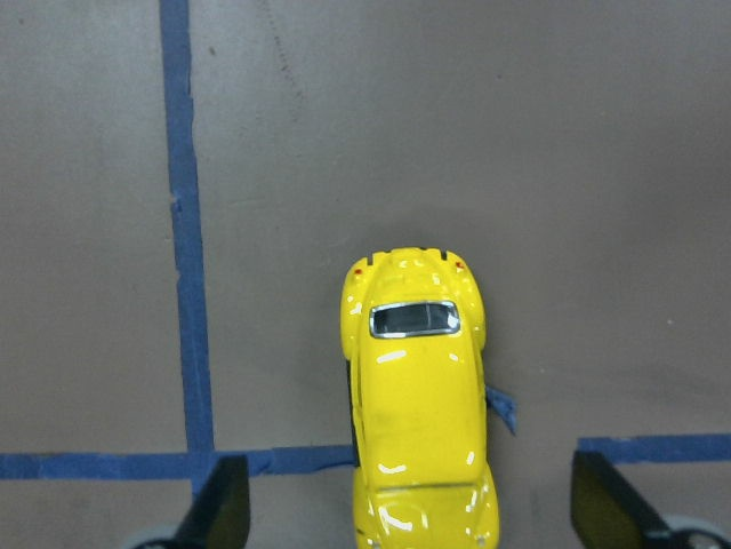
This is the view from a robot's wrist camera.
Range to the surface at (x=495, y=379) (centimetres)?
19.0 centimeters
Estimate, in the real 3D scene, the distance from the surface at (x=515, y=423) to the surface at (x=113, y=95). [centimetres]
18.7 centimeters
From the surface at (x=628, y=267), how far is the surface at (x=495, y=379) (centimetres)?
6.1 centimeters
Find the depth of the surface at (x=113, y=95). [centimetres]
18.9 centimeters
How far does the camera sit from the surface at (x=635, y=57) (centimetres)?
18.2 centimeters
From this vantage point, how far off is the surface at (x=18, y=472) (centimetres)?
19.8 centimeters
